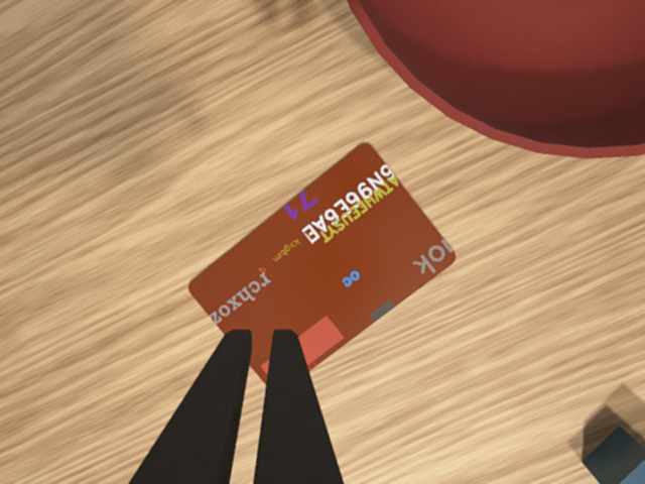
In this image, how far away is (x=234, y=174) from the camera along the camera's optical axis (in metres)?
0.18

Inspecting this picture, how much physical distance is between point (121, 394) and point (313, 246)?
0.313ft

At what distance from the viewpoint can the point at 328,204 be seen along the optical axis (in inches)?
7.01

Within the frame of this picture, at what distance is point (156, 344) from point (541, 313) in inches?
5.66

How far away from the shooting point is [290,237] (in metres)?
0.18

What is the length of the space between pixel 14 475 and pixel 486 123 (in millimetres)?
220

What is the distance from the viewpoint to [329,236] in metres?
0.18

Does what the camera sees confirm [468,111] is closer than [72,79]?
Yes

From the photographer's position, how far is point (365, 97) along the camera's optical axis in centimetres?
17.4

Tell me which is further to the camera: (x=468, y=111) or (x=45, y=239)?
(x=45, y=239)

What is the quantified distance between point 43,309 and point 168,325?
4.9cm

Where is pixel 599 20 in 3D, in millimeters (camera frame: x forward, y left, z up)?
(163, -91, 73)

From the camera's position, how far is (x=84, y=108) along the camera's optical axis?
0.18m

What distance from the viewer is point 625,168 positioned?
6.76 inches

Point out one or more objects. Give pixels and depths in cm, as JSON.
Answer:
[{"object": "cube", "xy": [618, 460], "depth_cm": 17.2}, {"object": "card", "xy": [326, 262], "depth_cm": 18.1}]

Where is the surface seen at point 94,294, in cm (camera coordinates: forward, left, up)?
(18.8, 8.7, -2.0)

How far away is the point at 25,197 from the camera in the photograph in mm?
185
